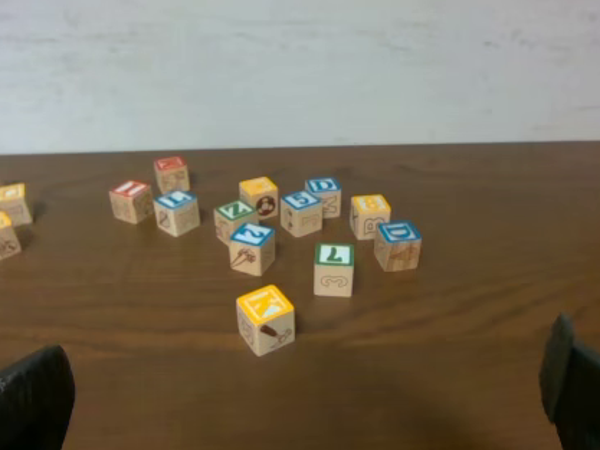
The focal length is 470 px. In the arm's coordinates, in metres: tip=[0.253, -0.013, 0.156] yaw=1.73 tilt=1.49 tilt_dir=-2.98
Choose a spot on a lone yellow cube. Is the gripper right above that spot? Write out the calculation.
Lone yellow cube: pixel (265, 318)
Where the gripper would land: below the picture
Gap right in the picture ≈ -0.029 m
Gap up in the picture ≈ 0.167 m
Picture right, in the arm's axes = (cos(yaw), sin(yaw)) = (cos(1.73), sin(1.73)) = (-0.159, 0.987)
Picture up, in the arm's axes = (-sin(yaw), cos(yaw)) = (-0.987, -0.159)
Move = gap right × picture right + gap up × picture up = -0.029 × (-0.159, 0.987) + 0.167 × (-0.987, -0.159) = (-0.160, -0.055) m
Target = tip + move = (0.253, -0.013) + (-0.160, -0.055) = (0.093, -0.068) m
Distance to move = √((-0.160)² + (-0.055)²) = 0.169 m
Lined up (within 0.02 m)? 0.169 ≥ 0.02, so no
